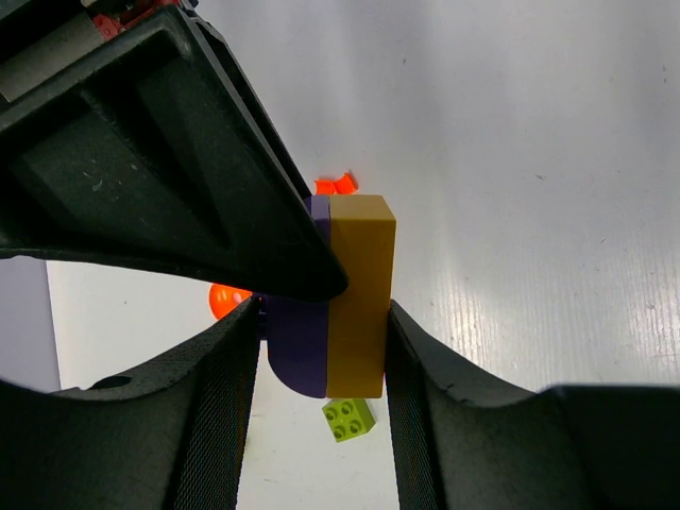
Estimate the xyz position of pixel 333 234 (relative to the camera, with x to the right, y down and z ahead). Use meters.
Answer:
(-0.002, -0.007, 0.121)

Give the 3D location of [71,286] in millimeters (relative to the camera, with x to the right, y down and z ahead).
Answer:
(-336, 36, 519)

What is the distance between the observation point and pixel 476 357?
31.3 centimetres

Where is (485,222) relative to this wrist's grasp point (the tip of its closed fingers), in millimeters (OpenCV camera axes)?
(114, -43, 156)

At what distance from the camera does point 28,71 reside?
0.10 meters

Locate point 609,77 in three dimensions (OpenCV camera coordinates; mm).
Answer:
(176, -117, 267)

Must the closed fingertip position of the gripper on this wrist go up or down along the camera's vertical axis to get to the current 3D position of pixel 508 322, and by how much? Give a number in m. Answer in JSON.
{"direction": "down", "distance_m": 0.030}

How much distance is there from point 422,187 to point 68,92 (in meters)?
0.27

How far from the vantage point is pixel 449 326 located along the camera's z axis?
0.32 m

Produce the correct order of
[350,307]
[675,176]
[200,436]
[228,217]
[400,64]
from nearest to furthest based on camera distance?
1. [200,436]
2. [228,217]
3. [350,307]
4. [675,176]
5. [400,64]

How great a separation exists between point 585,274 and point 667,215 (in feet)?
0.19

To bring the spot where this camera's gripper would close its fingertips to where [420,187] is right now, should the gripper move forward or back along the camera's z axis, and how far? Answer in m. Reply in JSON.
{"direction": "forward", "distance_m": 0.175}

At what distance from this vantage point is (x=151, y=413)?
0.204ft

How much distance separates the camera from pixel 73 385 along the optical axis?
53.0 centimetres

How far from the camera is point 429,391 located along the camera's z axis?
74 millimetres

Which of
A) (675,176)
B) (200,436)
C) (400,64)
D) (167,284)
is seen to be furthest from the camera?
(167,284)

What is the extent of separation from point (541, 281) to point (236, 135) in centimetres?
26.0

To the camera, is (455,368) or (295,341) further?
(295,341)

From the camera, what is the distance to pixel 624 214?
268 mm

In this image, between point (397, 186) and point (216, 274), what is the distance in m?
0.24

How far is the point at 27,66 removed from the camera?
0.311ft

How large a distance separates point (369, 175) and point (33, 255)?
27.2 centimetres

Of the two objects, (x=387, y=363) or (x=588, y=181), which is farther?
(x=588, y=181)

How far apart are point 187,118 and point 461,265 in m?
0.26

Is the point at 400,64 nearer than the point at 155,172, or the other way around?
the point at 155,172

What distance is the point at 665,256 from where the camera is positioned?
0.26m

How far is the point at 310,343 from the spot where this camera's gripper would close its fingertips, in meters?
0.02
